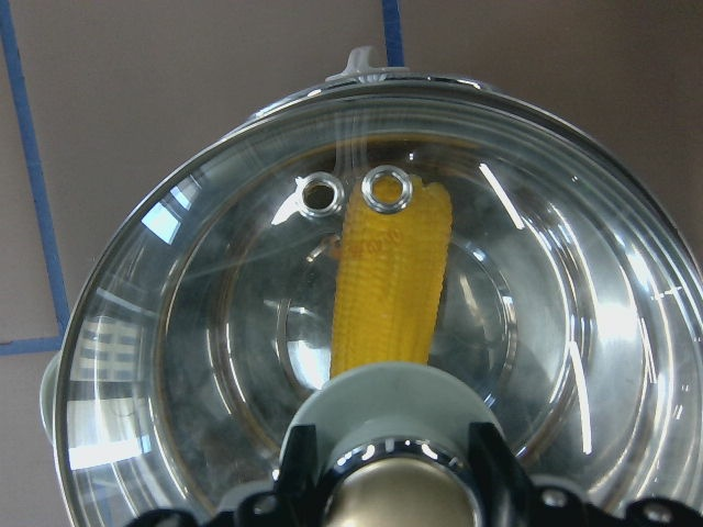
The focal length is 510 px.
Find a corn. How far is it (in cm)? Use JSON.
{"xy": [393, 253], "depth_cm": 22.6}
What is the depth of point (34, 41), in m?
0.318
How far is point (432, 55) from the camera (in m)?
0.302
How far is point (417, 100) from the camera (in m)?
0.194
